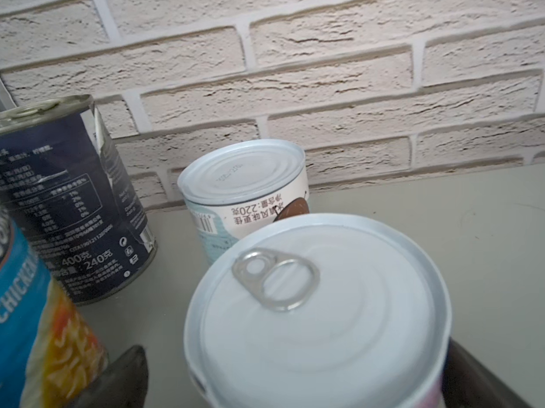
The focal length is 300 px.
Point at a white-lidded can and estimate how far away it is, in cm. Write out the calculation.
Location: (317, 320)
Edges: (184, 326), (450, 326)
Apparent size = 450 - 184 = 266 px
Real size ~ 7.4 cm
Distance from the camera = focal length * real size / apparent size = 300 * 7.4 / 266 = 8.3 cm
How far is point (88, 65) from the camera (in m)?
0.328
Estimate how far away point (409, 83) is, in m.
0.325
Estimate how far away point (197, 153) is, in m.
0.375
